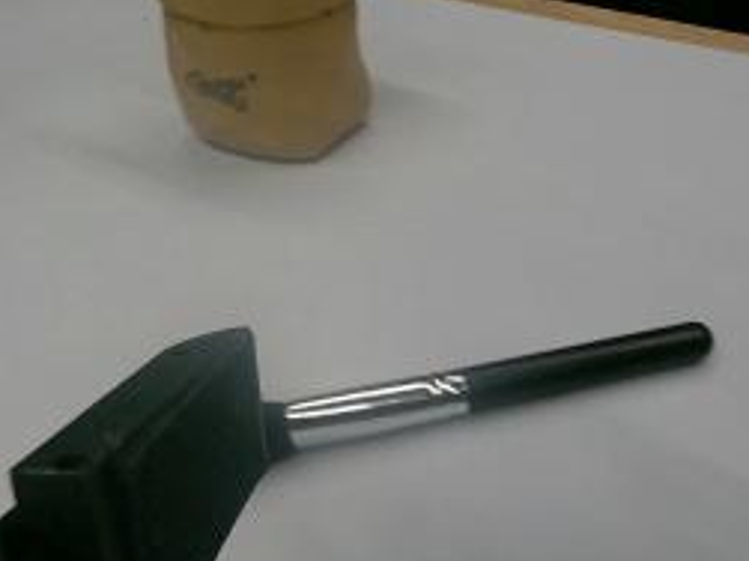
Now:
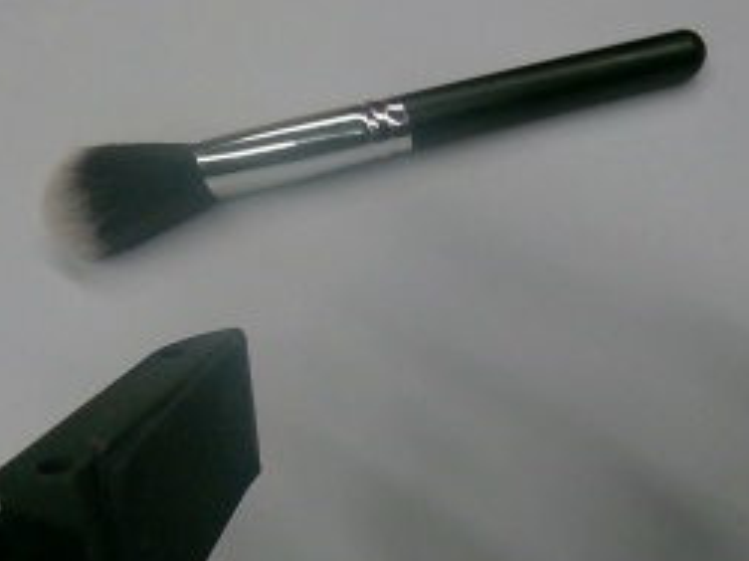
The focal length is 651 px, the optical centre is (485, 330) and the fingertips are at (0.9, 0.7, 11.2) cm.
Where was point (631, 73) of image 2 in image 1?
[651, 354]
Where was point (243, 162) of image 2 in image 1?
[324, 419]
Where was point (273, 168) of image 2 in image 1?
[349, 425]
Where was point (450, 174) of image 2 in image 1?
[497, 434]
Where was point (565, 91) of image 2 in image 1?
[597, 368]
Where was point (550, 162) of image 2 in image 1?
[585, 428]
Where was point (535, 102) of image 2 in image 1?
[572, 378]
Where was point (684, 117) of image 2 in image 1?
[699, 390]
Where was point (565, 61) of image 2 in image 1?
[596, 344]
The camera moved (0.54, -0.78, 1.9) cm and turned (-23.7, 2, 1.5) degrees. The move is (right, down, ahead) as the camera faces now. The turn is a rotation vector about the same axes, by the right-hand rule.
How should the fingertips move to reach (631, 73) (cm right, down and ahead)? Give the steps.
Same point in image 1: (651, 354)
Lens distortion: small
Without the rotation = (651, 354) rotated by (23.7, -2, -1.5) degrees = (635, 69)
Parallax in x = 635 - 631 = 4 px, too small to triangulate
Depth by eye ≈ 15.0 cm
Right of the camera = (x - centre x) * depth / focal length = (631 - 485) * 15.0 / 651 = 3.4 cm
Down from the camera = (y - centre y) * depth / focal length = (73 - 330) * 15.0 / 651 = -5.9 cm
From the fingertips = (right, down, depth) - fingertips = (3.4, -5.9, 15.0) - (0.9, 0.7, 11.2) = (2.5, -6.6, 3.8) cm
If I closed now, would that point be between the fingertips? no
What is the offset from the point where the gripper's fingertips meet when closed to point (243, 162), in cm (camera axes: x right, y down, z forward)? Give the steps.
Same point in image 1: (324, 419)
Lens distortion: small
Without the rotation = (324, 419) rotated by (23.7, -2, -1.5) degrees = (293, 149)
Parallax in x = 293 - 243 = 50 px
Pixels from centre = 293 - 485 = -192 px
Depth = (focal length * move right - pixels from centre * move ahead) / parallax = (651 * 0.54 - (-192) * 1.9) / 50 = (351.54 - (-364.8)) / 50 = 716.34 / 50 = 14.3 cm
Right of the camera = (x - centre x) * depth / focal length = (243 - 485) * 14.3 / 651 = -5.3 cm
Down from the camera = (y - centre y) * depth / focal length = (162 - 330) * 14.3 / 651 = -3.7 cm
From the fingertips = (right, down, depth) - fingertips = (-5.3, -3.7, 14.3) - (0.9, 0.7, 11.2) = (-6.2, -4.4, 3.1) cm
If I closed now, would that point be between the fingertips? no
